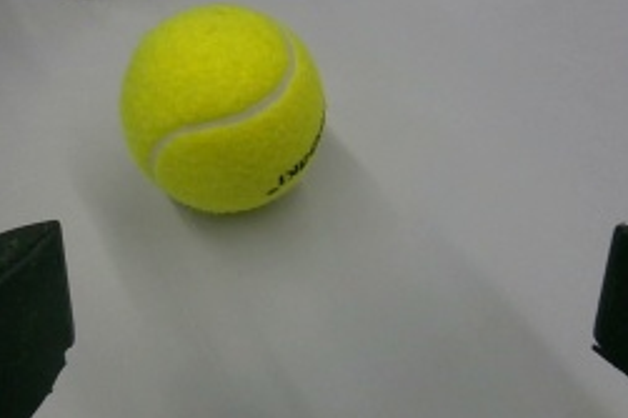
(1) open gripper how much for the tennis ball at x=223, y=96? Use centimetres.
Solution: 6.2 centimetres
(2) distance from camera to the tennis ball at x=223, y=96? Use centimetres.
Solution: 15.0 centimetres
